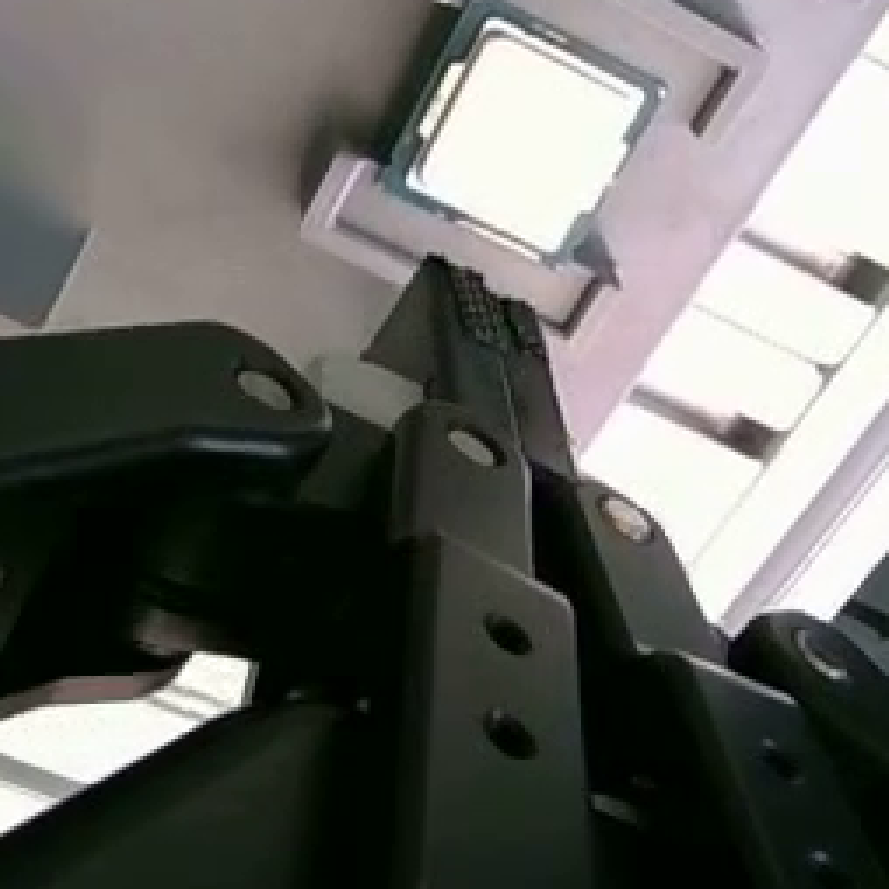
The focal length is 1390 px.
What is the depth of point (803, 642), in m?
0.12
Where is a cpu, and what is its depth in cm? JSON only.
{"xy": [526, 134], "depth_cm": 23.4}
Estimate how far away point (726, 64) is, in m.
0.23
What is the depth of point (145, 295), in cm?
26.6
